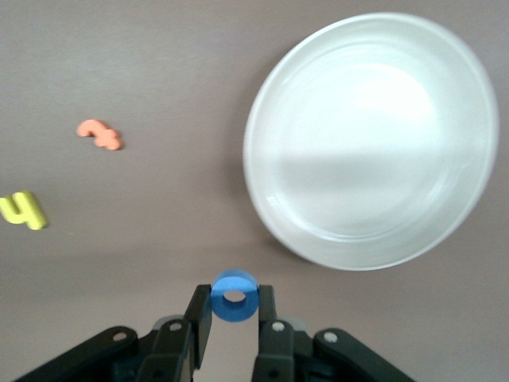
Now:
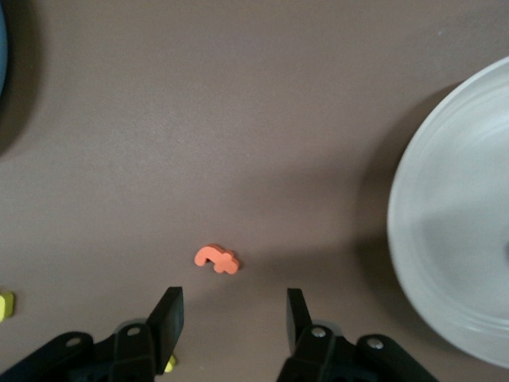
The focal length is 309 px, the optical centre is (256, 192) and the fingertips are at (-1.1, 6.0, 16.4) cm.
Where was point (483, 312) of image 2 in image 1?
[315, 225]
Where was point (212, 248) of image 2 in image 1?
[96, 123]
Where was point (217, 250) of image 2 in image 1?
[100, 126]
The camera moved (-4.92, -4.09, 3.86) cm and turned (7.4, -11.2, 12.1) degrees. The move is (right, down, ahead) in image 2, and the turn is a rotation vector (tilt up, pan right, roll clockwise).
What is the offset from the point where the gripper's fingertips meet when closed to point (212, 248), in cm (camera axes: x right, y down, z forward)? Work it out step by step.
Same point in image 1: (96, 123)
Lens distortion: small
Corrected for the turn = (96, 123) rotated by (-7.4, 11.2, -12.1) degrees = (162, 193)
Parallax in y = 193 - 248 = -55 px
Pixels from centre = 193 - 192 = 1 px
Depth = (focal length * move down - pixels from centre * move ahead) / parallax = (309 * (-4.09) - 1 * 3.86) / (-55) = (-1263.81 - 3.86) / (-55) = -1267.67 / (-55) = 23.0 cm
Right of the camera = (x - centre x) * depth / focal length = (212 - 256) * 23.0 / 309 = -3.3 cm
Down from the camera = (y - centre y) * depth / focal length = (248 - 192) * 23.0 / 309 = 4.2 cm
From the fingertips = (right, down, depth) - fingertips = (-3.3, 4.2, 23.0) - (-1.1, 6.0, 16.4) = (-2.2, -1.8, 6.6) cm
Is that point where the fingertips would close? no
